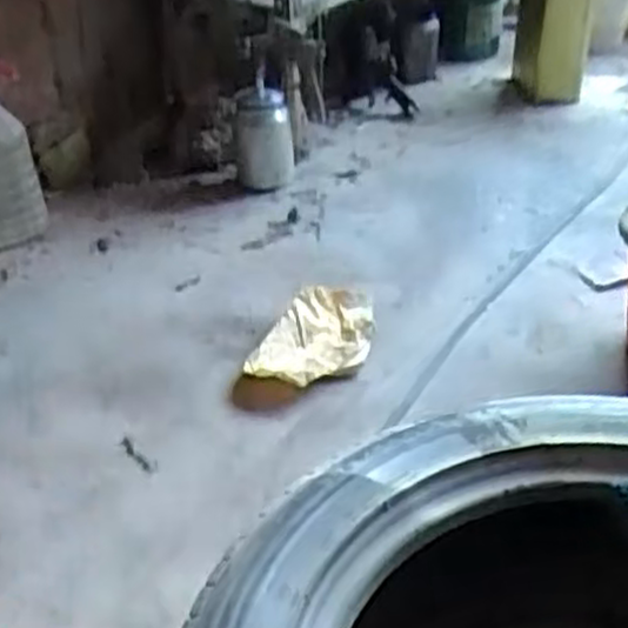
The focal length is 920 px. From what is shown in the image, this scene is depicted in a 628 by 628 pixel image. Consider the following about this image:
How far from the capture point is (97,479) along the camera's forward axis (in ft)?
3.256

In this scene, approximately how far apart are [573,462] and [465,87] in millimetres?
1224

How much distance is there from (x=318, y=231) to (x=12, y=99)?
54.0 cm

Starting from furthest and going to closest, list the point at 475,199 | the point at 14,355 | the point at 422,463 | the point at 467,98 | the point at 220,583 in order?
the point at 467,98, the point at 475,199, the point at 14,355, the point at 422,463, the point at 220,583

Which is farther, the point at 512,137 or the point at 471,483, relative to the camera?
the point at 512,137

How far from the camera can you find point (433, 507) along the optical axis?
680 millimetres

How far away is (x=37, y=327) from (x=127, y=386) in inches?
7.35

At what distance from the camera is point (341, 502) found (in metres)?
0.661

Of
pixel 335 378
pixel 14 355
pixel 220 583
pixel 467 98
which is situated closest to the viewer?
pixel 220 583

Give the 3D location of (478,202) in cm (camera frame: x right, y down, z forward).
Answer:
(25.1, -17.0, 141.8)

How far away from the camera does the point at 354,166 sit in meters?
1.556

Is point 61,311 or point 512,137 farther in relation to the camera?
point 512,137

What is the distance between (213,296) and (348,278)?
193mm

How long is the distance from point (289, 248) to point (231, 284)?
0.400ft

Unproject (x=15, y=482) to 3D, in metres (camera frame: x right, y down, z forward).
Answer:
(-0.330, 0.187, 1.003)

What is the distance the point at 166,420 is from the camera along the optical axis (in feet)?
3.501

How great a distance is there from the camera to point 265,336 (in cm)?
114.5

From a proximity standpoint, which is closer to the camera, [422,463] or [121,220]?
[422,463]

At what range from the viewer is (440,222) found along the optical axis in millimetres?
1404

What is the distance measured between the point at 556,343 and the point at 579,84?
0.786 meters

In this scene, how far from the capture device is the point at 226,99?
1562mm

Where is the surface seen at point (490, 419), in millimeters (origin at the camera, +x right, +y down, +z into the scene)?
(139, 83, 726)

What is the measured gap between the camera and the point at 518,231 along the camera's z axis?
53.05 inches
